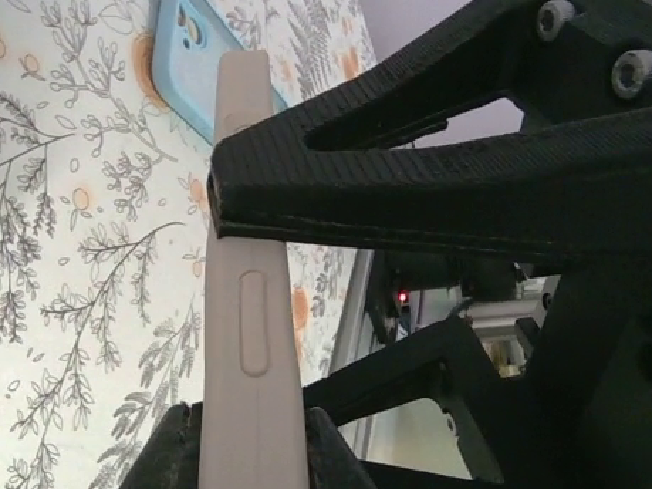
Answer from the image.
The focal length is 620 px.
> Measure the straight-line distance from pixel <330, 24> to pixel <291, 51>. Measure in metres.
0.141 m
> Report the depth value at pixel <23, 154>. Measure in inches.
8.2 in
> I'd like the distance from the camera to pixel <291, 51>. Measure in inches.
19.5 in
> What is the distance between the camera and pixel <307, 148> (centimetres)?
9.6 cm
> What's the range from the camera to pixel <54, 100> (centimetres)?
22.6 cm
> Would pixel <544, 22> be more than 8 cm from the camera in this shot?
yep
